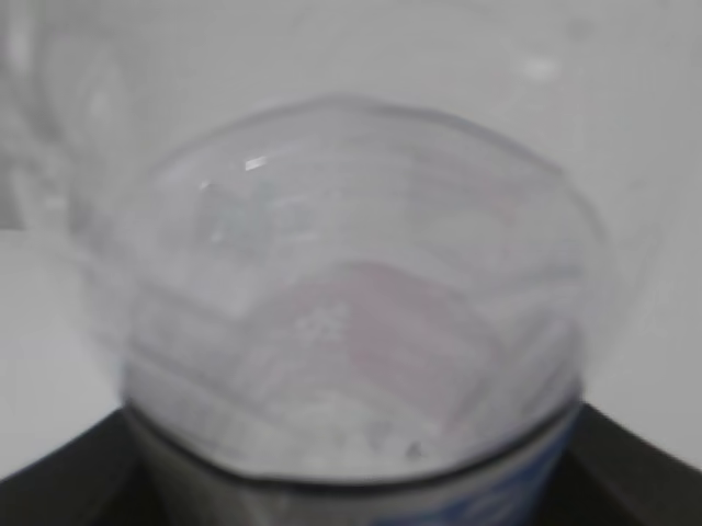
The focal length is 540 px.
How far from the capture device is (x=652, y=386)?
1.006 ft
